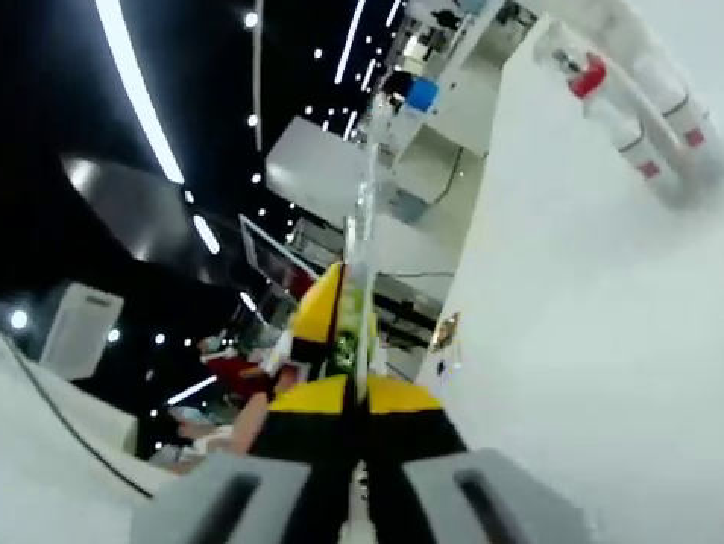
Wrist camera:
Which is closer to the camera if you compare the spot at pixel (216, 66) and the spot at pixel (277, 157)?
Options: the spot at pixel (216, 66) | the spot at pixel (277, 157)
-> the spot at pixel (216, 66)
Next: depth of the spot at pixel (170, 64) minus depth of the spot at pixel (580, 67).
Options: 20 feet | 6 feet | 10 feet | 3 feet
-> 6 feet
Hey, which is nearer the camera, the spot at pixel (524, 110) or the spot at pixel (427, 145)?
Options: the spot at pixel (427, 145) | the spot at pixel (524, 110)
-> the spot at pixel (524, 110)
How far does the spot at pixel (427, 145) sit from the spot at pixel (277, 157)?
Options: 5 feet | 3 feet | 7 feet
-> 7 feet
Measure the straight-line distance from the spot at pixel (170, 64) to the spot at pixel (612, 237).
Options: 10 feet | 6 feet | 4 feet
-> 10 feet
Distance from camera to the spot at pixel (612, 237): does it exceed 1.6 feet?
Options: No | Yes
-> No
